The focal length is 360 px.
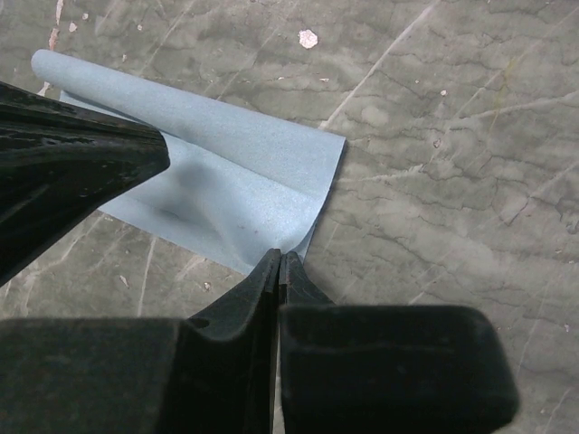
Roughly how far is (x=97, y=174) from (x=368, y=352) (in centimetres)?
10.7

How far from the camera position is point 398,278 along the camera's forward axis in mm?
144

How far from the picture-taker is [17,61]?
0.566 ft

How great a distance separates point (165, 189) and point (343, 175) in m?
0.08

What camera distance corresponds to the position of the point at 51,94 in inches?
6.71

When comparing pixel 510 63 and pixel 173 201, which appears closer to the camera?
pixel 510 63

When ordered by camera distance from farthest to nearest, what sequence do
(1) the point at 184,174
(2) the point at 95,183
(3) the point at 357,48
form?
(1) the point at 184,174 > (3) the point at 357,48 > (2) the point at 95,183

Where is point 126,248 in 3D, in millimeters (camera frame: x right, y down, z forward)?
(-83, 17, 174)

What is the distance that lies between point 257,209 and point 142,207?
0.190 ft

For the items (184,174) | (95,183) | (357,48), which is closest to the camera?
(95,183)

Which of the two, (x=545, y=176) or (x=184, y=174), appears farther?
(x=184, y=174)

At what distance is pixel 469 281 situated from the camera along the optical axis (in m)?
0.14

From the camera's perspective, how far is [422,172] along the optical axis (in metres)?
0.14

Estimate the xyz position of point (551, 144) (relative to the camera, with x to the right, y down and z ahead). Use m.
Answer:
(0.090, -0.025, 0.124)

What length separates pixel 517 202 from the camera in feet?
0.42

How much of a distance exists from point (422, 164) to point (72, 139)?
0.381 feet

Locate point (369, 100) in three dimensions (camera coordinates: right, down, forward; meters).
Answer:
(0.028, -0.044, 0.136)

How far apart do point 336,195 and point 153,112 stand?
8.8 centimetres

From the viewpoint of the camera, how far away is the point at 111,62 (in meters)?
0.16

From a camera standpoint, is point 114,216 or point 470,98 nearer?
point 470,98

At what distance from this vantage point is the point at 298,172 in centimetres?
14.5

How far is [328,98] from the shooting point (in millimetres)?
139

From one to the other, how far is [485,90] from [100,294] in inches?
7.76
